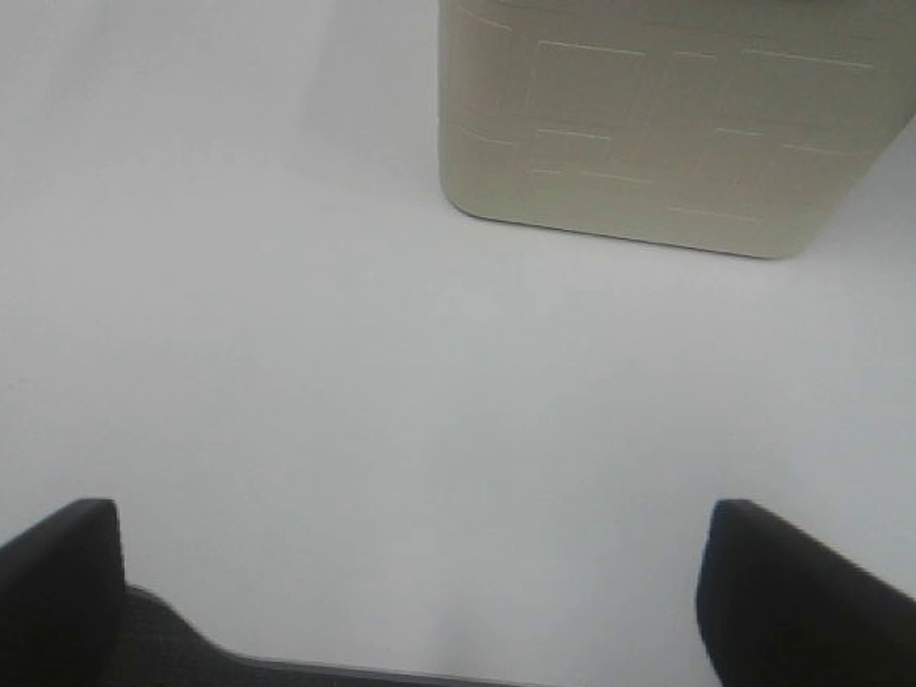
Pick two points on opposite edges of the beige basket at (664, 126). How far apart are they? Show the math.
Physical size ≈ 17.6 cm
Opposite edges: (439, 129), (902, 129)
Apparent size = 902 - 439 = 463 px
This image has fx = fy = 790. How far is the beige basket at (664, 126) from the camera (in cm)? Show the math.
Distance = focal length · physical size / apparent size = 790 · 17.6 / 463 = 30.0 cm
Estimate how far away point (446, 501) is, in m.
0.312
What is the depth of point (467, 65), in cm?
30.1
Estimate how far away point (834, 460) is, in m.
0.325
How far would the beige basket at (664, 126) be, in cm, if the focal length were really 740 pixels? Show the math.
Distance = focal length · physical size / apparent size = 740 · 17.6 / 463 = 28.1 cm
